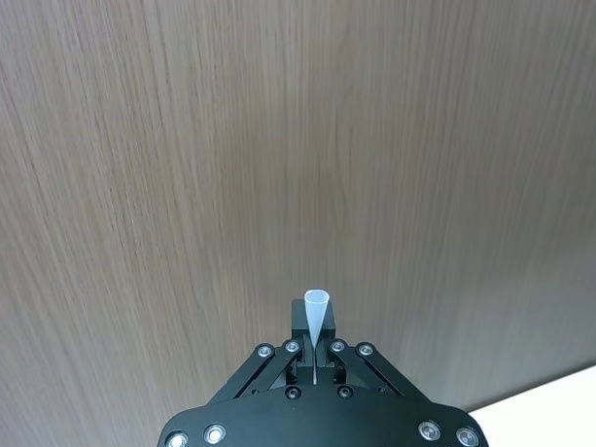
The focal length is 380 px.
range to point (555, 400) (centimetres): 49
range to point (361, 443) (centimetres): 11
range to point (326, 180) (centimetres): 28
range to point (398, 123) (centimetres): 28
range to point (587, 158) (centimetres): 36
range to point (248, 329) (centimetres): 31
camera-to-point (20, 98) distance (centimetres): 20
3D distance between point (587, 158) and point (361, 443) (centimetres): 38
